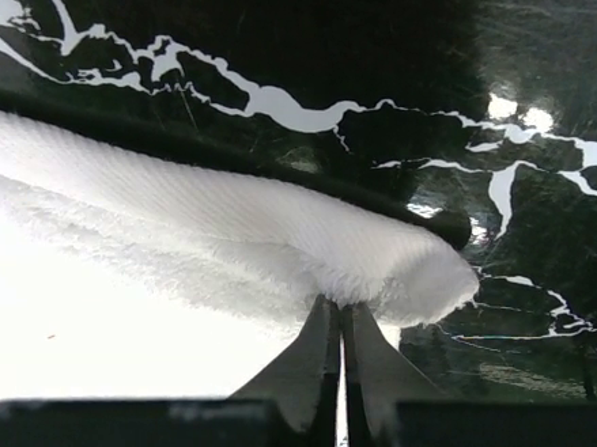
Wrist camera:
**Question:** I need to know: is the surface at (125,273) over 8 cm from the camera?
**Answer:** Yes.

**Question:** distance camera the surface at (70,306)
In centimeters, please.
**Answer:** 16.0

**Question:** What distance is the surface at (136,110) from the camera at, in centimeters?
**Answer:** 11.4

